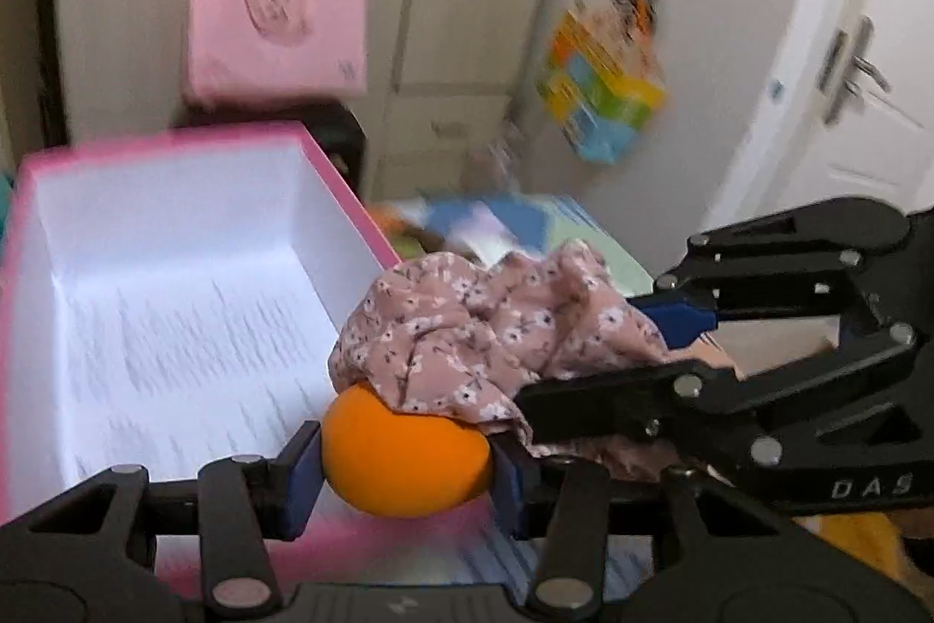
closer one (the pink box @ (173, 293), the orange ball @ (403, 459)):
orange ball
